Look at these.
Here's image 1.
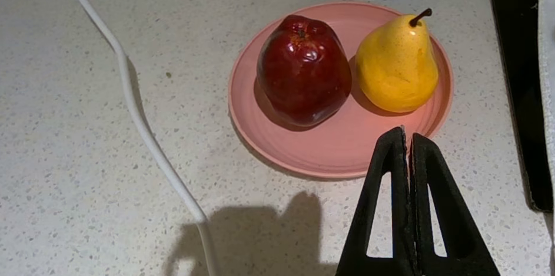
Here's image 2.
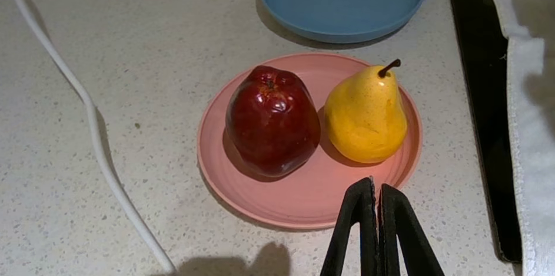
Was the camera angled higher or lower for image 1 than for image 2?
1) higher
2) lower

2)

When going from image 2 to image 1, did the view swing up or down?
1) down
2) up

1)

